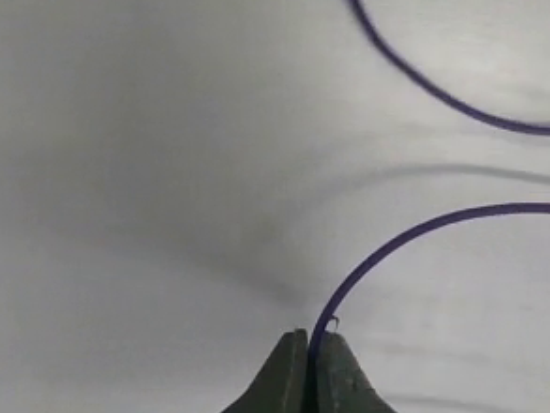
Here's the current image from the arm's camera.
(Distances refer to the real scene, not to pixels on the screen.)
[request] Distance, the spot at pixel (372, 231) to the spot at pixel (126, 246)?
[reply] My estimate is 50 millimetres.
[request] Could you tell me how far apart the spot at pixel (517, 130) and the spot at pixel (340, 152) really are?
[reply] They're about 36 millimetres apart.
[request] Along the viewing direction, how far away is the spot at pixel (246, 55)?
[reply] Roughly 139 millimetres from the viewpoint.
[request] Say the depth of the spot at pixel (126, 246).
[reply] The camera is 146 millimetres from the spot at pixel (126, 246).
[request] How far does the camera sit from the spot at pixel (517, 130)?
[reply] It's roughly 146 millimetres from the lens.
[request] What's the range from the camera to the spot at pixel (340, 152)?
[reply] Depth: 144 millimetres.
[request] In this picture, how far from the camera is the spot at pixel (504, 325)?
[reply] Depth: 156 millimetres.
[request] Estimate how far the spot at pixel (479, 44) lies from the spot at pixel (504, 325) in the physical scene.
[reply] Best guess: 60 millimetres.
